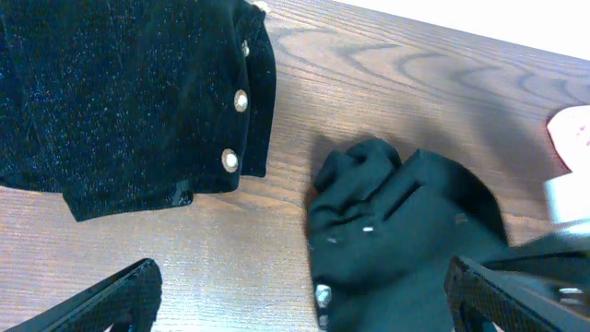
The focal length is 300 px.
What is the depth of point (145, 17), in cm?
31.2
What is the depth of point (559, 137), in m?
0.494
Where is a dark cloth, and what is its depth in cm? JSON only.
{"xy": [402, 216], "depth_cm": 30.8}
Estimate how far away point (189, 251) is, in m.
0.325
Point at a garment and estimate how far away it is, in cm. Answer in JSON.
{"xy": [138, 77], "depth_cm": 31.2}
